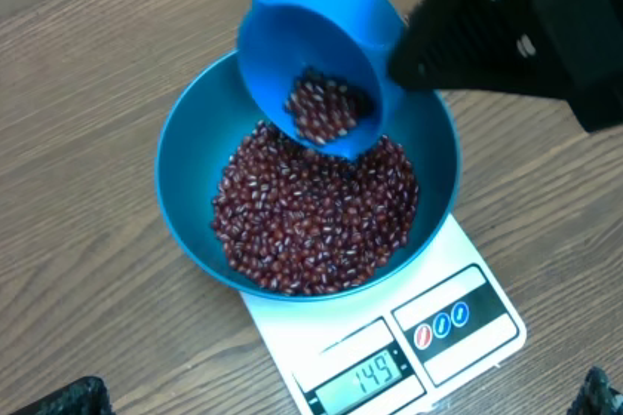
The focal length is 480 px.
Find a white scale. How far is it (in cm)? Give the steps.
Pixel: (378, 350)
Endpoints: (284, 380), (492, 276)
Apparent size = √((492 − 284)² + (380 − 276)²) = 233 px
Physical size ≈ 15.2 cm
Depth = focal length × physical size / apparent size = 480 × 15.2 / 233 = 31.3 cm
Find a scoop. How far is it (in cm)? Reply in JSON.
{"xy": [349, 12], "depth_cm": 21.0}
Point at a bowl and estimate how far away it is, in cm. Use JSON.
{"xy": [217, 114], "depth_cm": 30.5}
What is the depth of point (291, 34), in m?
0.238
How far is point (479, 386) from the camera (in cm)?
31.6
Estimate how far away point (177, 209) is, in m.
0.269
